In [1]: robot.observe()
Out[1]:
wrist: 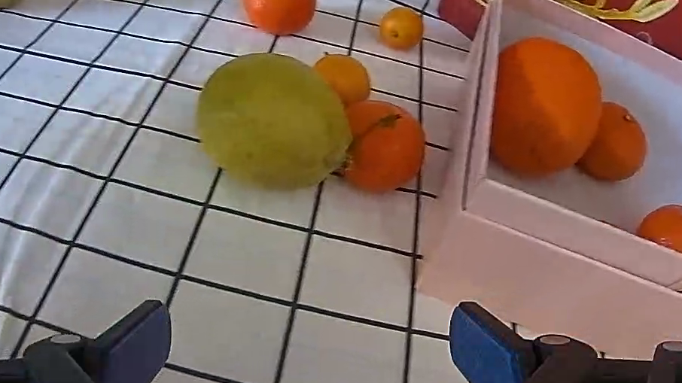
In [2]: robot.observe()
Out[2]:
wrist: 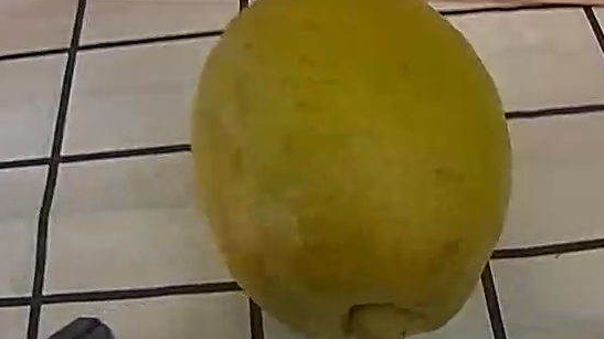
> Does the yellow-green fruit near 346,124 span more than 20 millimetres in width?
yes
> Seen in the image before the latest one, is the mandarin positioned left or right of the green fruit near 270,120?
right
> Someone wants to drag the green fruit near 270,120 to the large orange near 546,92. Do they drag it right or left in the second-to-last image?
right
